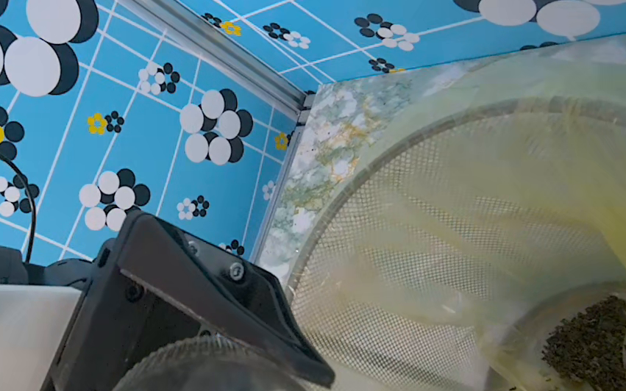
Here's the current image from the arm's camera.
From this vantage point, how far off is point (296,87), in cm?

94.5 cm

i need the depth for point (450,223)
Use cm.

40.6 cm

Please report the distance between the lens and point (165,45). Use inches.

31.8 in

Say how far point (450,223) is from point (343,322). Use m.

0.105 m

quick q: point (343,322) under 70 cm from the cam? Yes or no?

Yes

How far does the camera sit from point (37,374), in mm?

167 mm

